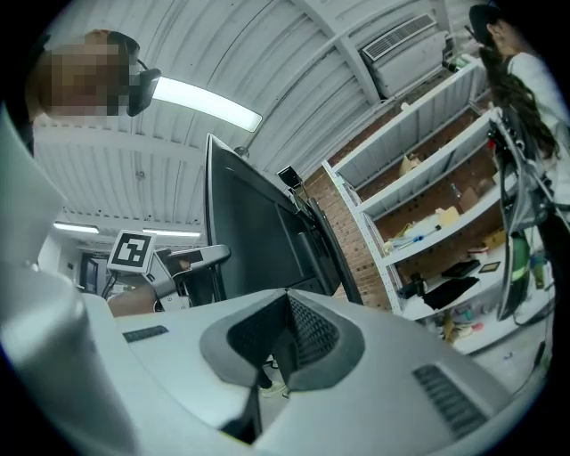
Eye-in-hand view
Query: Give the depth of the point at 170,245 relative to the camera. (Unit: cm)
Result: 319.6
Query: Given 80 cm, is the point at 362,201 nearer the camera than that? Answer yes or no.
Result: No
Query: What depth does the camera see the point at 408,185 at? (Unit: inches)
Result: 31.2
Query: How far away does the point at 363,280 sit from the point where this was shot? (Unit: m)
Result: 1.403
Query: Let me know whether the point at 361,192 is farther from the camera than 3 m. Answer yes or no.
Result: No
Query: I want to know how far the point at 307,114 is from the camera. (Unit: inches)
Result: 57.7
